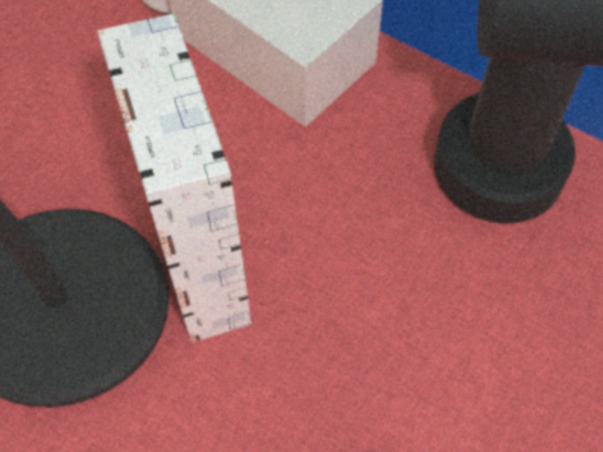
* **the box seen at <181, 172> distance from lens:** 0.398 metres
* **camera distance point <392, 3> minus point <556, 156>:** 0.950 metres
* **point <555, 199> camera range:** 0.580 metres
